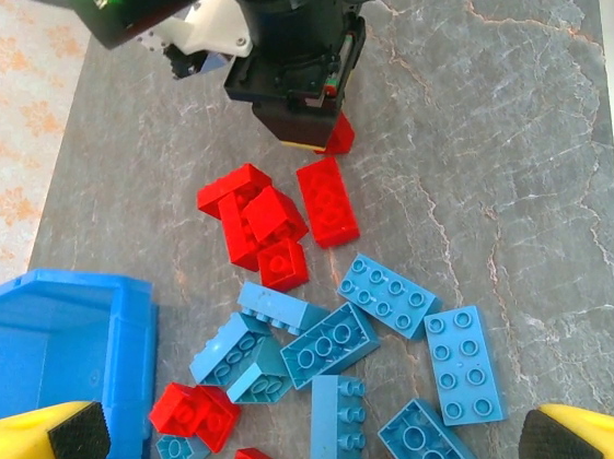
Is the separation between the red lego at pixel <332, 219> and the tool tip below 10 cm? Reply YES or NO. NO
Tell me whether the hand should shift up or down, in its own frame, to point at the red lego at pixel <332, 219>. down
